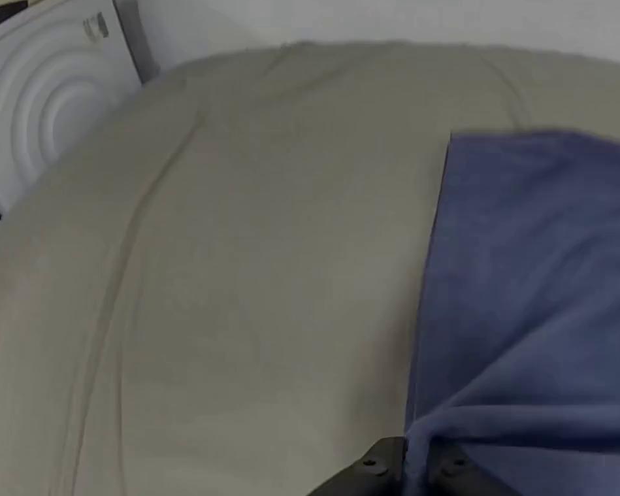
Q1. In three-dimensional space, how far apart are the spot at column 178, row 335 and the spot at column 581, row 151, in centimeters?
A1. 39.4 cm

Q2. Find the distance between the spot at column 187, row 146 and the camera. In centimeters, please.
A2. 50.4 cm

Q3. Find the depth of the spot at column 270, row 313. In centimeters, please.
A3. 26.8 cm

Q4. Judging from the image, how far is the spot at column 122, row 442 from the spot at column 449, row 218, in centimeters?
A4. 29.3 cm

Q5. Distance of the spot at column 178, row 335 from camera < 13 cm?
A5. no

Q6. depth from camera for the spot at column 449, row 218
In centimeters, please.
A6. 26.7 cm

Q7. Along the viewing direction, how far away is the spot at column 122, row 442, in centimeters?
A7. 22.6 cm

